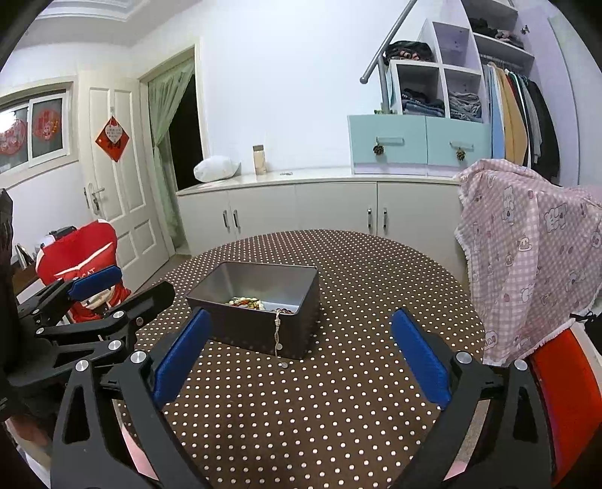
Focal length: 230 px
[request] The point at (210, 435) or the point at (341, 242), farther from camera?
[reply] The point at (341, 242).
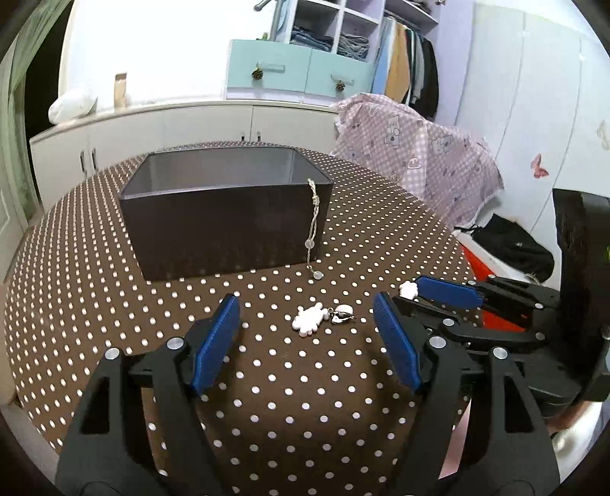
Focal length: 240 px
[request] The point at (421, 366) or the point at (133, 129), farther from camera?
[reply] The point at (133, 129).
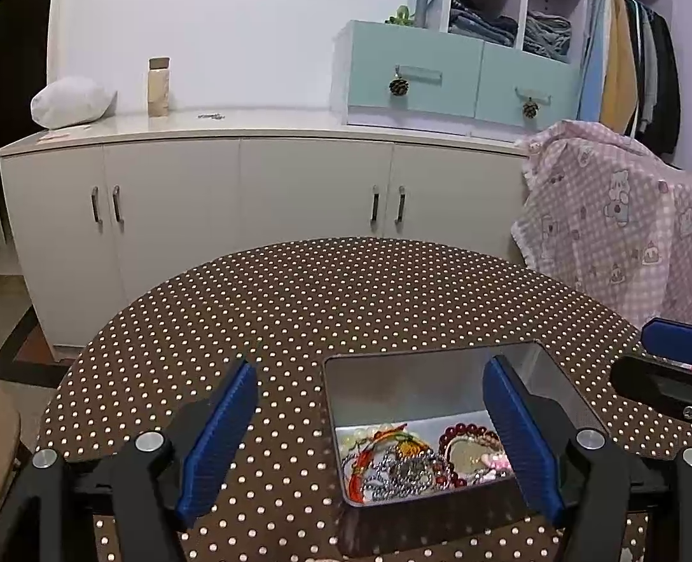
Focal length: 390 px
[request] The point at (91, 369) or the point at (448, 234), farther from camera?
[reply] The point at (448, 234).
